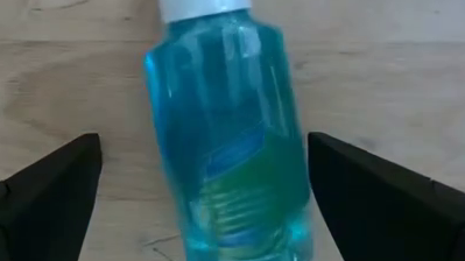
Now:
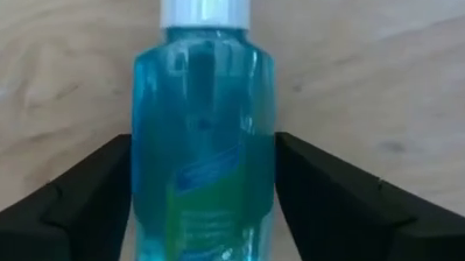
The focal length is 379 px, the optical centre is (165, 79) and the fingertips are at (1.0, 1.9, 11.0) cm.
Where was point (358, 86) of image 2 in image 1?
[358, 79]
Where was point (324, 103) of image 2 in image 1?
[324, 86]
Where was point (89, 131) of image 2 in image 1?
[88, 51]
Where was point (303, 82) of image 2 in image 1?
[307, 60]
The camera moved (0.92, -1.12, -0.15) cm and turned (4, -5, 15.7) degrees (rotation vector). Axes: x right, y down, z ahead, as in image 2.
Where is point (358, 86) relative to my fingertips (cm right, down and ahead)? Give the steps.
Same point in image 1: (358, 79)
Lens distortion: small
Without the rotation = (358, 79) rotated by (-4, 5, -15.7) degrees = (397, 46)
Disparity in y = 46 - 86 = -40 px
Pixels from centre = 46 - 79 = -33 px
Depth = (focal length × move down - pixels from centre × move ahead) / disparity = (379 × (-1.12) - (-33) × (-0.15)) / (-40) = (-424.48 - 4.95) / (-40) = -429.43 / (-40) = 10.7 cm
Right of the camera = (x - centre x) × depth / focal length = (358 - 165) × 10.7 / 379 = 5.4 cm
Down from the camera = (y - centre y) × depth / focal length = (86 - 79) × 10.7 / 379 = 0.2 cm
From the fingertips = (right, down, depth) - fingertips = (5.4, 0.2, 10.7) - (1.0, 1.9, 11.0) = (4.4, -1.7, -0.3) cm
Would closing now pinch that exact spot? maybe
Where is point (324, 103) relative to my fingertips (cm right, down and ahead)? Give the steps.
Same point in image 1: (324, 86)
Lens distortion: small
Without the rotation = (324, 86) rotated by (-4, 5, -15.7) degrees = (363, 63)
Disparity in y = 63 - 103 = -40 px
Pixels from centre = 63 - 79 = -16 px
Depth = (focal length × move down - pixels from centre × move ahead) / disparity = (379 × (-1.12) - (-16) × (-0.15)) / (-40) = (-424.48 - 2.4) / (-40) = -426.88 / (-40) = 10.7 cm
Right of the camera = (x - centre x) × depth / focal length = (324 - 165) × 10.7 / 379 = 4.5 cm
Down from the camera = (y - centre y) × depth / focal length = (103 - 79) × 10.7 / 379 = 0.7 cm
From the fingertips = (right, down, depth) - fingertips = (4.5, 0.7, 10.7) - (1.0, 1.9, 11.0) = (3.5, -1.2, -0.3) cm
Would closing now pinch that exact spot? maybe
